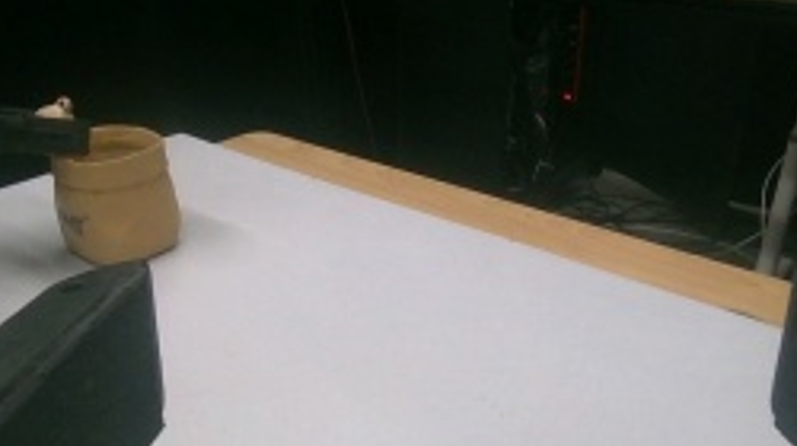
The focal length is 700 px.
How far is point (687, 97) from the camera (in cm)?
181.7
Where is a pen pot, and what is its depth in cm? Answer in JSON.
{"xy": [119, 215], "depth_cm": 45.3}
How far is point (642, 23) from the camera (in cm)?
189.7
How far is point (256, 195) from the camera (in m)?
0.585
